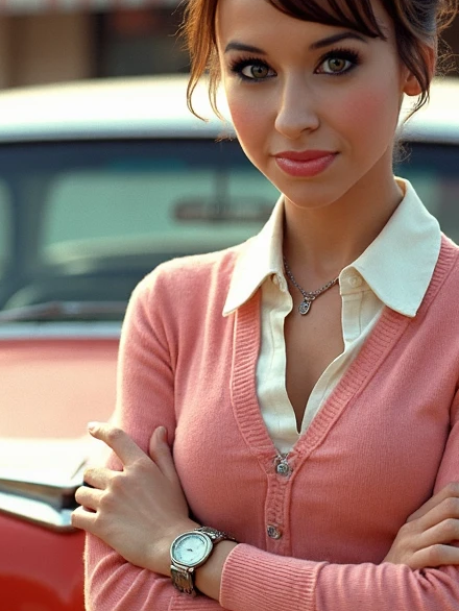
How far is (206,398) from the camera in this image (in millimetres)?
1759

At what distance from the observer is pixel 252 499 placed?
1716 millimetres

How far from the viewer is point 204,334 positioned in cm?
183

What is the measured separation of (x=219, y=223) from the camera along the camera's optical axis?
11.5ft

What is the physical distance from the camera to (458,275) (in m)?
1.72

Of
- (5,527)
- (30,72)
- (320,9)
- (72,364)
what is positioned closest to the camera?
(320,9)

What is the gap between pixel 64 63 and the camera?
604 inches

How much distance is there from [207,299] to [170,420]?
0.16 meters

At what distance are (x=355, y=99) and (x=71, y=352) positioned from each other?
5.38ft

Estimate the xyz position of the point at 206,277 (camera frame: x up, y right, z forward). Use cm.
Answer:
(4, -3, 189)

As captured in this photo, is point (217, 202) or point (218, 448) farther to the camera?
point (217, 202)

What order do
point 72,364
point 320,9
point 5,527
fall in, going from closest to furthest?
point 320,9
point 5,527
point 72,364

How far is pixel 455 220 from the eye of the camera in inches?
135

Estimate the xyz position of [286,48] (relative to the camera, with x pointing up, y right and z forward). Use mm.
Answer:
(295, 65, 1645)

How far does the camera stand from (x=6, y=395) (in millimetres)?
2913

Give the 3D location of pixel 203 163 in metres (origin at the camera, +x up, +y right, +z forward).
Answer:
(0.35, -0.06, 3.48)

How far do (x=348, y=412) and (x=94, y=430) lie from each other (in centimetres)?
38

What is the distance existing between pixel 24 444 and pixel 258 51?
1.15 m

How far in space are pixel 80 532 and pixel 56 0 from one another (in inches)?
431

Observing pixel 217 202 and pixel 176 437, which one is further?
pixel 217 202

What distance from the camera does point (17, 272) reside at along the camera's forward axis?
361 cm

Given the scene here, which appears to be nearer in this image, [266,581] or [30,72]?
[266,581]

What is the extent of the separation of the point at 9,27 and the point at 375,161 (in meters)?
14.4
